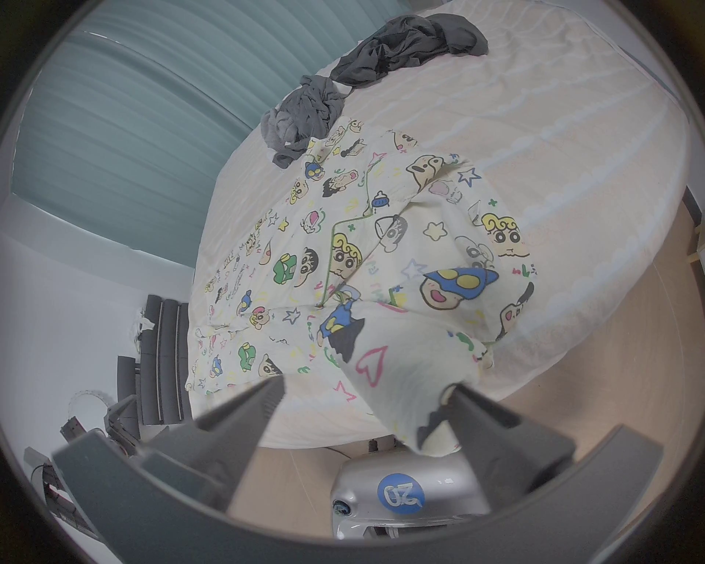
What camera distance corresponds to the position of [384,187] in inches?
7.40

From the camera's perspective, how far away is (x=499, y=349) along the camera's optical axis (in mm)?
123

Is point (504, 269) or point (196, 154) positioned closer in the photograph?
point (504, 269)

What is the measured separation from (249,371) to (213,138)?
5.438 ft

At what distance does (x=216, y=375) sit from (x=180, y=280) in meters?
2.237

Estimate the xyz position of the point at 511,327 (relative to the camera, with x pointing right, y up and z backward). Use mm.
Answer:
(125, -36, -120)

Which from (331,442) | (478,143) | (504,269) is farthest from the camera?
(331,442)

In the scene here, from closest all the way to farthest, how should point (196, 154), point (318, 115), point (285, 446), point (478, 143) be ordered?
1. point (478, 143)
2. point (285, 446)
3. point (318, 115)
4. point (196, 154)

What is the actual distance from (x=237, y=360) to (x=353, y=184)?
0.321 m

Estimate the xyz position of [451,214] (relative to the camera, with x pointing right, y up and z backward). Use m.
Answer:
(0.086, 0.058, -0.147)

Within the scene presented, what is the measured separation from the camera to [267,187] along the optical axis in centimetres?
42.7

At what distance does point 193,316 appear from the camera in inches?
20.11

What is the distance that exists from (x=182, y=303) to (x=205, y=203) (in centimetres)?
107.9

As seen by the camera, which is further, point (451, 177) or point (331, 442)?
point (331, 442)

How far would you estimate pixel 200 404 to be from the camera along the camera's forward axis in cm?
35.2

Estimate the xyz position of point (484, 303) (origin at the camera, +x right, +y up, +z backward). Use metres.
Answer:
(0.091, -0.014, -0.114)

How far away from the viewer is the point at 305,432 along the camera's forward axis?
198 mm

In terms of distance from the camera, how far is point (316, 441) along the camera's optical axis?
0.208 metres

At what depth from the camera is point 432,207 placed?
171 millimetres

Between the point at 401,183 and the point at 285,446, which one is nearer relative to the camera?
the point at 401,183

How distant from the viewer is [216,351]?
1.041 ft

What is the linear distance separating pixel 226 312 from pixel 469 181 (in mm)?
450

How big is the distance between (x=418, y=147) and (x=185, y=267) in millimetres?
2663
